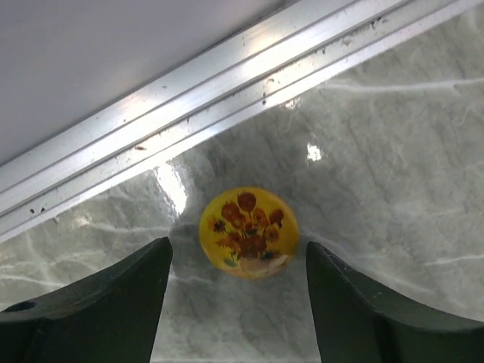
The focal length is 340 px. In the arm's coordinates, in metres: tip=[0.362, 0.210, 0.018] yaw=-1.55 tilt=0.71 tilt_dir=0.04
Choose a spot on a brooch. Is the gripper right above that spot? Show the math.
Brooch: pixel (248, 230)
Spot straight below the gripper: (237, 248)
Gap right in the picture ≈ 0.004 m
Gap up in the picture ≈ 0.009 m
Picture right, in the arm's axes = (cos(yaw), sin(yaw)) = (cos(-1.55), sin(-1.55)) = (0.021, -1.000)
Picture up, in the arm's axes = (-sin(yaw), cos(yaw)) = (1.000, 0.021)
Move = gap right × picture right + gap up × picture up = 0.004 × (0.021, -1.000) + 0.009 × (1.000, 0.021) = (0.009, -0.004) m
New position = tip + move = (0.362, 0.210) + (0.009, -0.004) = (0.371, 0.206) m
Length of the move = √(0.009² + (-0.004)²) = 0.010 m
Lined up (within 0.02 m)? 0.010 < 0.02, so yes
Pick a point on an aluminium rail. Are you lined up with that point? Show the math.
Aluminium rail: pixel (192, 103)
Spot straight below the gripper: (237, 248)
Gap right in the picture ≈ -0.021 m
Gap up in the picture ≈ 0.062 m
Picture right, in the arm's axes = (cos(yaw), sin(yaw)) = (cos(-1.55), sin(-1.55)) = (0.021, -1.000)
Picture up, in the arm's axes = (-sin(yaw), cos(yaw)) = (1.000, 0.021)
Move = gap right × picture right + gap up × picture up = -0.021 × (0.021, -1.000) + 0.062 × (1.000, 0.021) = (0.062, 0.022) m
New position = tip + move = (0.362, 0.210) + (0.062, 0.022) = (0.424, 0.232) m
Length of the move = √(0.062² + 0.022²) = 0.066 m
Lined up (within 0.02 m)? 0.066 ≥ 0.02, so no
